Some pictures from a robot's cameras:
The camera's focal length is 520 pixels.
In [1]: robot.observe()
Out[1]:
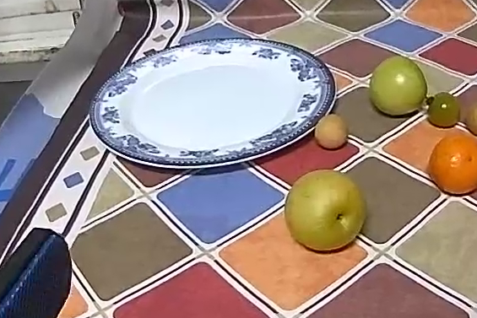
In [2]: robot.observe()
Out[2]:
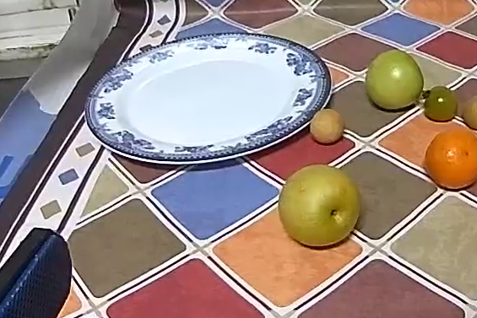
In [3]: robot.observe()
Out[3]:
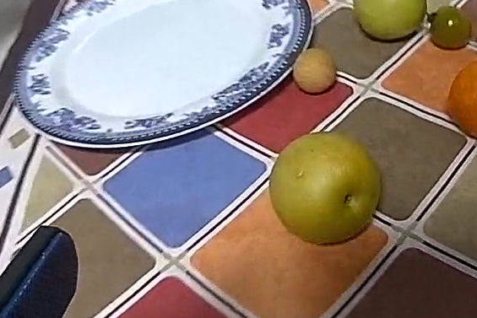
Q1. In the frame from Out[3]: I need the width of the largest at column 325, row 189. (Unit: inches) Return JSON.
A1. {"value_in": 1.9}

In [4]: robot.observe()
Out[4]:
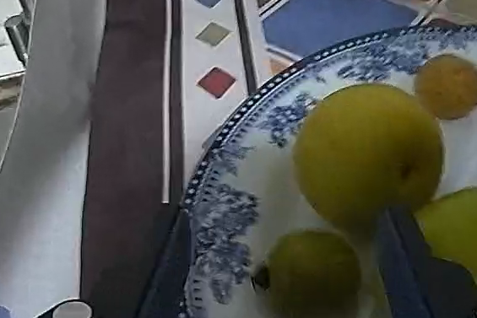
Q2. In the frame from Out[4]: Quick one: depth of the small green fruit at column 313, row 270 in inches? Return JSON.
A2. {"value_in": 5.7}

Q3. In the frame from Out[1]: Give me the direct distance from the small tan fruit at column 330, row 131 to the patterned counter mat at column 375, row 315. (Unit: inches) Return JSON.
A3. {"value_in": 6.2}

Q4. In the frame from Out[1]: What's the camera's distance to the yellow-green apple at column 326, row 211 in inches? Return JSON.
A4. {"value_in": 11.4}

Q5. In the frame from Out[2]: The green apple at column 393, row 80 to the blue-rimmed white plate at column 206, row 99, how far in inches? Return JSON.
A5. {"value_in": 6.5}

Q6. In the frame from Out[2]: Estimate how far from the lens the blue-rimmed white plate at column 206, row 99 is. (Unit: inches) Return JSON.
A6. {"value_in": 18.1}

